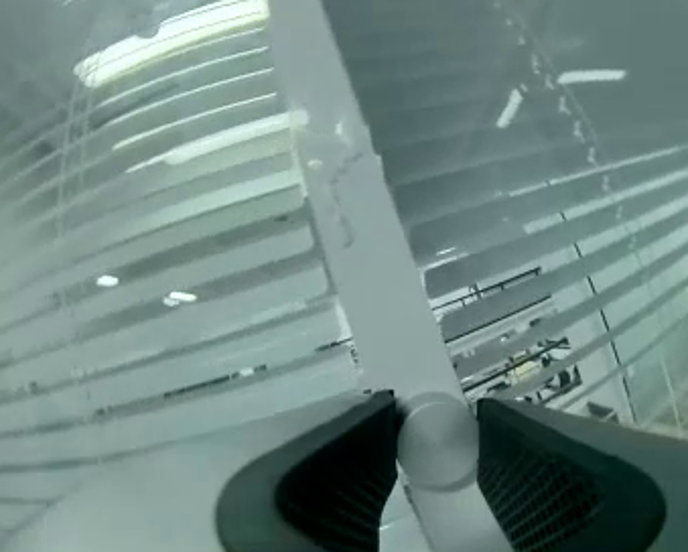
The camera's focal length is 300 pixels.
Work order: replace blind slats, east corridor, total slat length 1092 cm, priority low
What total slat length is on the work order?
The work order lists a total slat length of 1092 cm.
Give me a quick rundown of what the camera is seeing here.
The gripper is up against a window or glass partition with horizontal blinds, split by a pale upright bar. Bright lights show up as reflections in the glass, and parts of a room are visible between the slats on the right.
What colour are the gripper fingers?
Dark grey to black
I want to know how far the point seen at x=441, y=457 is from the camera. Measure in centimetres. Format: JSON
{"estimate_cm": 9.8}
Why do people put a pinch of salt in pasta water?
It seasons the pasta as it cooks.
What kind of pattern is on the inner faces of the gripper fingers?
They have a grid-like mesh texture.
